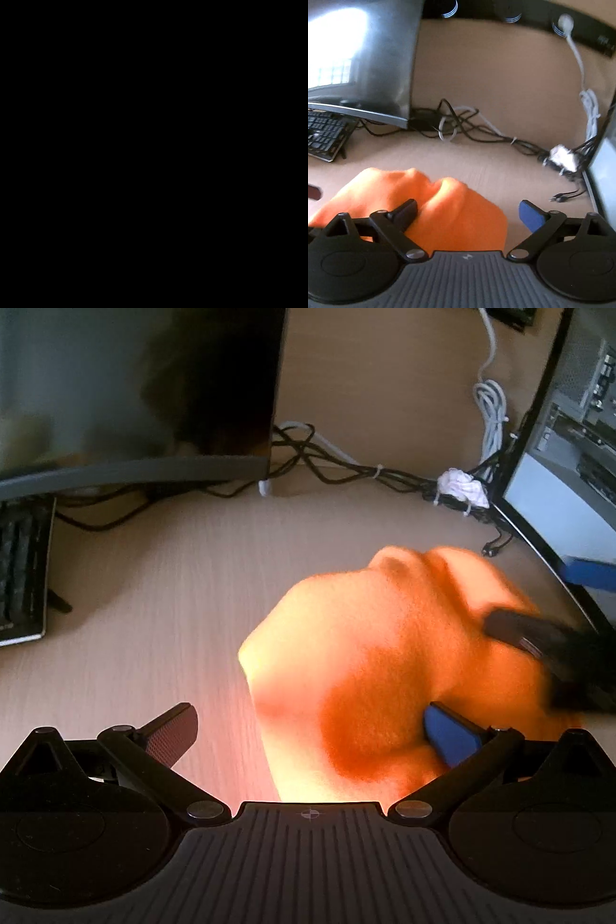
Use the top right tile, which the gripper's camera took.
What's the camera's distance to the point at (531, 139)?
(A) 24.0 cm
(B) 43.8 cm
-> B
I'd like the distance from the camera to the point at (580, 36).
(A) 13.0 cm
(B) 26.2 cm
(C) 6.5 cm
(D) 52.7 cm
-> B
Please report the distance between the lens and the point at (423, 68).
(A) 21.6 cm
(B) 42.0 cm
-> B
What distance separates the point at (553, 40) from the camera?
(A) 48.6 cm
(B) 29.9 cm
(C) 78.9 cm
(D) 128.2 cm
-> B
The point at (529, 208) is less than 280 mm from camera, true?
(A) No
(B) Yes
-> B
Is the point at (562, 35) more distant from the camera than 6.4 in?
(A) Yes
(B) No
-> A
